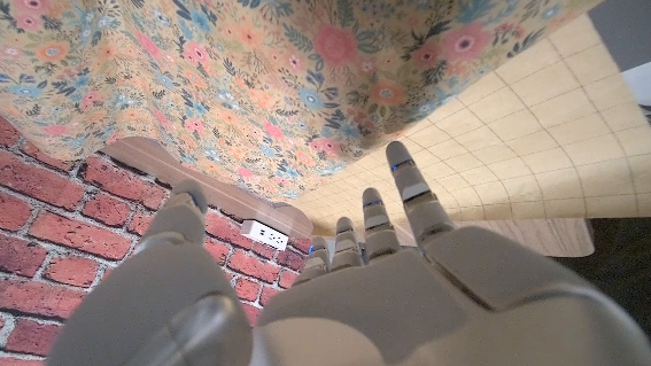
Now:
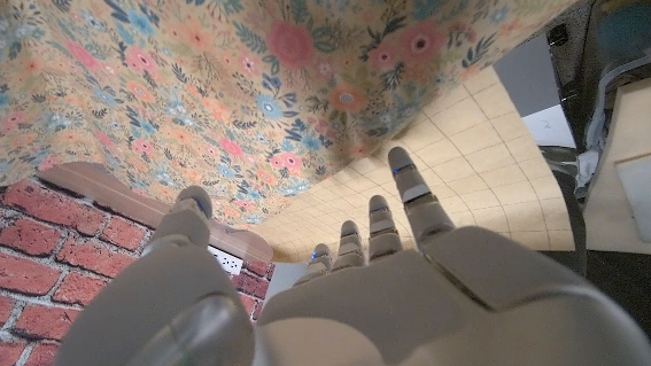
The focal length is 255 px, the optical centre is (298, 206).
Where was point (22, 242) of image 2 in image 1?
[101, 214]
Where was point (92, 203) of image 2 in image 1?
[154, 180]
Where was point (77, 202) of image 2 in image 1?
[142, 179]
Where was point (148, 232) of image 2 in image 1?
hidden
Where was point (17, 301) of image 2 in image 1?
[100, 264]
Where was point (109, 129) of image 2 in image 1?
[166, 108]
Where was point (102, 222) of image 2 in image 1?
[163, 197]
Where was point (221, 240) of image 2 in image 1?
[268, 216]
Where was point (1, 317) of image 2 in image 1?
[89, 276]
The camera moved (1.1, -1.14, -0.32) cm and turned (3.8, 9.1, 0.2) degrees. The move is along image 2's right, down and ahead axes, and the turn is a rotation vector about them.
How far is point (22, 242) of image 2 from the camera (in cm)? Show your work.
In image 1: (101, 214)
Lens distortion: small
Corrected for the turn = (101, 214) rotated by (-3.8, -9.1, -0.2) degrees = (25, 234)
Shift in y = 234 - 242 = -8 px, too small to triangulate
Depth ~ 52.6 cm
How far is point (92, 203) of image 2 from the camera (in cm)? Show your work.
In image 1: (154, 180)
Lens distortion: small
Corrected for the turn = (154, 180) rotated by (-3.8, -9.1, -0.2) degrees = (96, 196)
Shift in y = 196 - 203 = -7 px, too small to triangulate
Depth ~ 61.6 cm
